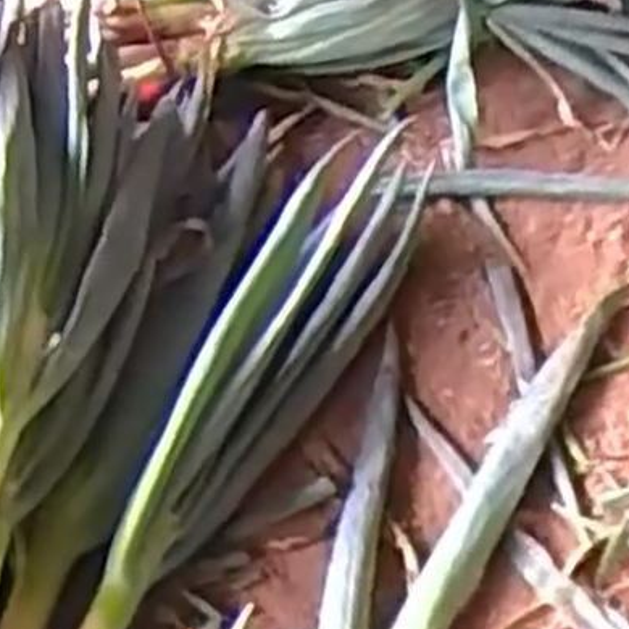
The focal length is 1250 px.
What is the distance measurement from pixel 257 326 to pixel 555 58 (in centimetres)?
55.3

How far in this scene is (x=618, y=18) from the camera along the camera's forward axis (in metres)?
1.45

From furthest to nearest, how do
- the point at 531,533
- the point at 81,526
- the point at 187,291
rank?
the point at 187,291 → the point at 531,533 → the point at 81,526

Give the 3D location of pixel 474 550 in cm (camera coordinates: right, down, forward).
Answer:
(12.4, 18.4, 99.3)

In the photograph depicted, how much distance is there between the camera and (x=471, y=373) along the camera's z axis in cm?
114.3

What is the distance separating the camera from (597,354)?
1168mm

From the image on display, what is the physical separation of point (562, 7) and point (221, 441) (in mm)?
697

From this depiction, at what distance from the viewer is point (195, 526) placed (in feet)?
3.14

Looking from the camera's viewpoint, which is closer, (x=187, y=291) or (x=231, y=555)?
(x=231, y=555)

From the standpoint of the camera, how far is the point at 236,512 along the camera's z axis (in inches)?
38.63

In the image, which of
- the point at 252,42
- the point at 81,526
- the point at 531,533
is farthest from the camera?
the point at 252,42

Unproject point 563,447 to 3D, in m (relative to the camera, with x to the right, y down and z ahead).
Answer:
(0.207, 0.111, 1.072)

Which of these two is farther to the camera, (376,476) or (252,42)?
(252,42)

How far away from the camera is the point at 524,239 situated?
4.203 ft

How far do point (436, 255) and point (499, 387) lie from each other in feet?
0.62

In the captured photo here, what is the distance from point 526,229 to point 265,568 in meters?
0.50

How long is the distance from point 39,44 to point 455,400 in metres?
0.59

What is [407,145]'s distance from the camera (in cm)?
136.5

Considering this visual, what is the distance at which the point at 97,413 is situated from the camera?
0.98 meters

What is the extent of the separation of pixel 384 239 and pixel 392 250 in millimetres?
16

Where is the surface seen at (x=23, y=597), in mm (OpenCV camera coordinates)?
(-208, 202, 882)

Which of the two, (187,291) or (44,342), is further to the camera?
(187,291)

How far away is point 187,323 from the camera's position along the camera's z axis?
107.9 centimetres
